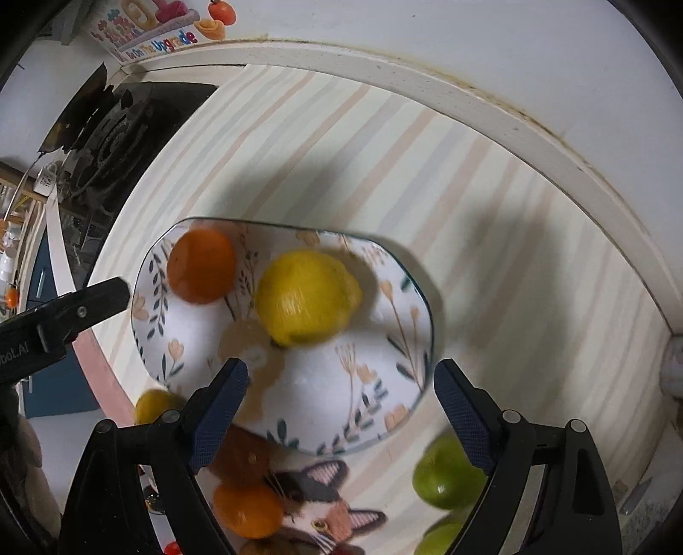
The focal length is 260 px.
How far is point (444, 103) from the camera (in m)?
0.201
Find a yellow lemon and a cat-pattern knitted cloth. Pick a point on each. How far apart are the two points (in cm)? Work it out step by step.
Yellow lemon: at (305, 297), depth ≈ 14.2 cm
Cat-pattern knitted cloth: at (324, 504), depth ≈ 17.9 cm
Difference in the image plane ≈ 18.9 cm
Depth difference = 17.9 - 14.2 = 3.7 cm
Total distance = √(difference in the image plane² + depth difference²) = √(18.9² + 3.7²) = 19.3 cm
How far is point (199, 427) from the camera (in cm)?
6.8
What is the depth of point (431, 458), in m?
0.146
